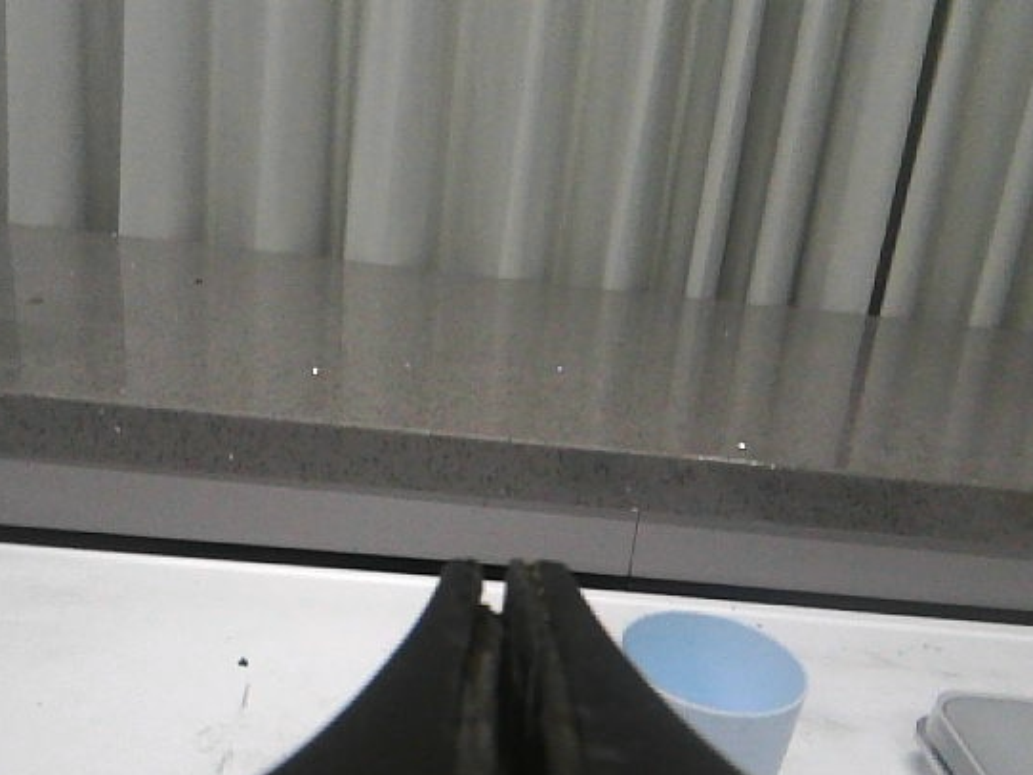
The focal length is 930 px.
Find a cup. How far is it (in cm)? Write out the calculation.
Position in the image: (732, 682)
Opposite edges: (654, 612), (791, 734)
Span in the image = sqrt((791 - 654)**2 + (734 - 612)**2) = 183 px
True span ~ 7.8 cm
Depth = focal length * true span / span in the image = 930 * 7.8 / 183 = 39.6 cm
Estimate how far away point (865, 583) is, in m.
0.621
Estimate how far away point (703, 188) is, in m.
1.118
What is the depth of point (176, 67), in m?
1.079
